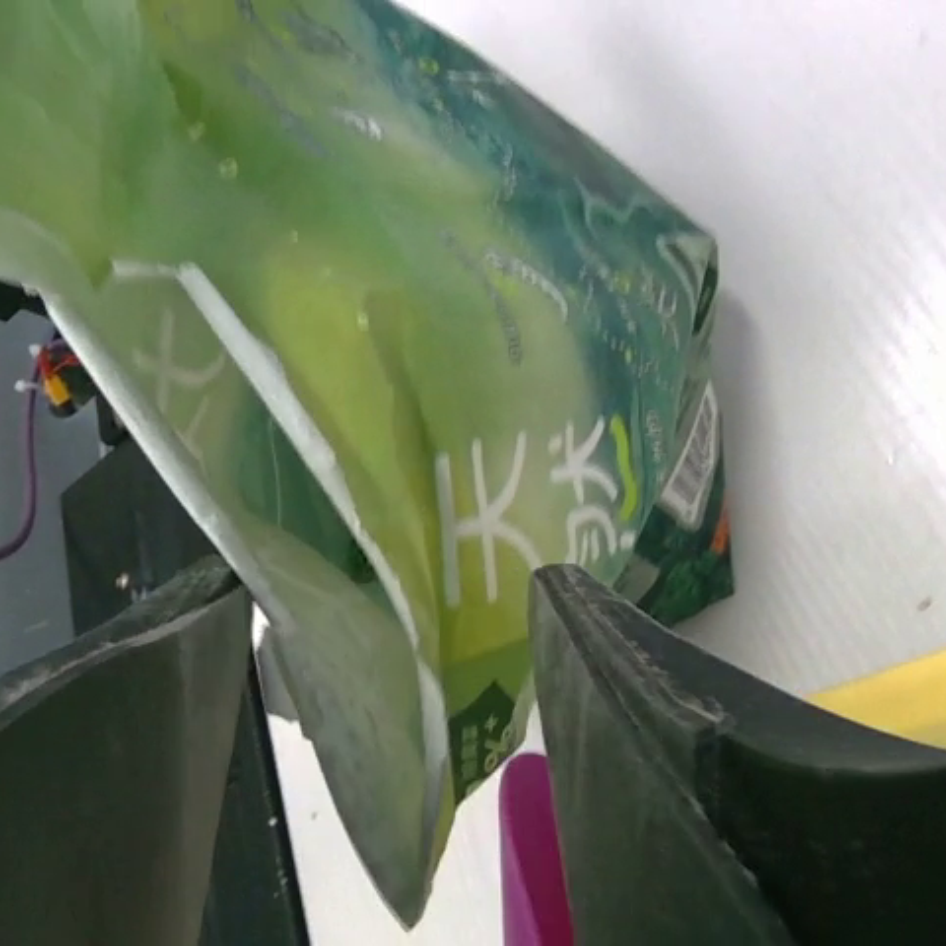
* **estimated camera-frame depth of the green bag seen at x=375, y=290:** 157 mm
